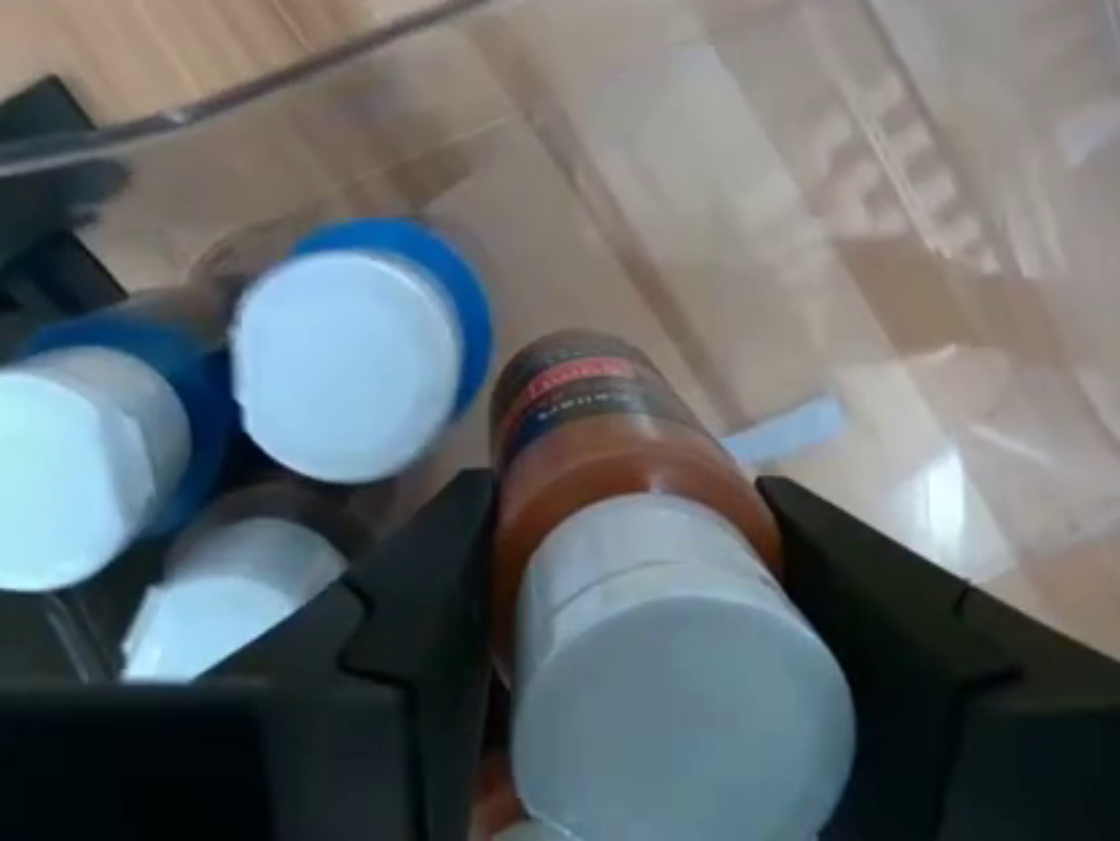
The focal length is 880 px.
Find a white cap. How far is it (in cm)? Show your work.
Pixel: (683, 710)
Endpoints: (519, 663), (839, 672)
Size in pixels = sqrt((839 - 519)^2 + (672 - 663)^2) = 320 px
Real size: about 2.4 cm
Distance from the camera = focal length * real size / size in pixels = 880 * 2.4 / 320 = 6.6 cm
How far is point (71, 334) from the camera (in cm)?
12.0
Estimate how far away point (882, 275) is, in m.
0.206
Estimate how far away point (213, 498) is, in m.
0.127
